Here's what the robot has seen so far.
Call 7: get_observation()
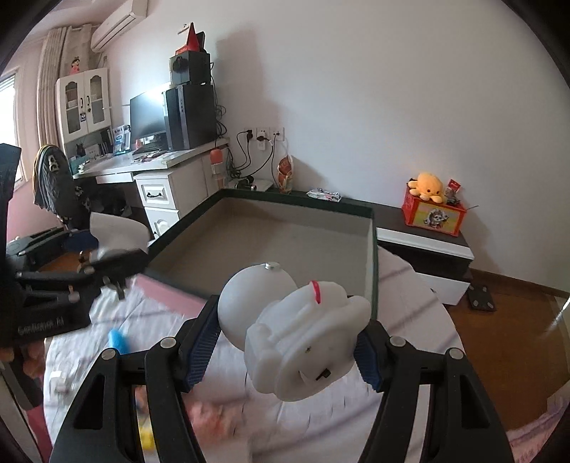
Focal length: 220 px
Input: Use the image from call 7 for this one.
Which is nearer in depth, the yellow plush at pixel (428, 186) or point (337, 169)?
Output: The yellow plush at pixel (428, 186)
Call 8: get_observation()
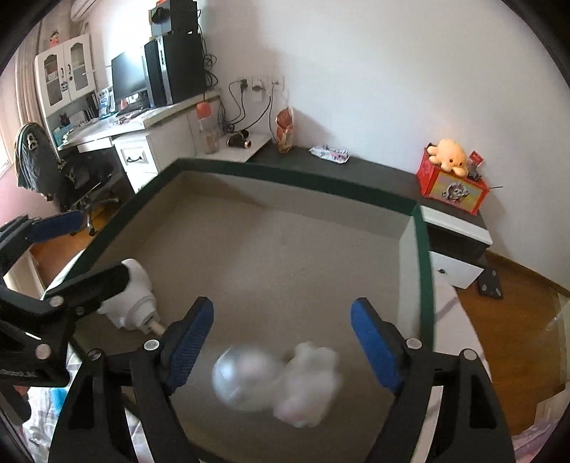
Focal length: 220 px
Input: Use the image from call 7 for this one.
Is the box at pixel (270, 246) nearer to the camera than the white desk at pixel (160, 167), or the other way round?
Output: The box
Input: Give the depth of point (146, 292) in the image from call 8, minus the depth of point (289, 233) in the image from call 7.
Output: -219 mm
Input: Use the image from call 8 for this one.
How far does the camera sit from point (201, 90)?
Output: 881 mm
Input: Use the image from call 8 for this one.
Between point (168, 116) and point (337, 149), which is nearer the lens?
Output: Point (168, 116)
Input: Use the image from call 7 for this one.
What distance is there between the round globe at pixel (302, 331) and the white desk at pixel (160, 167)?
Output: 1064 mm
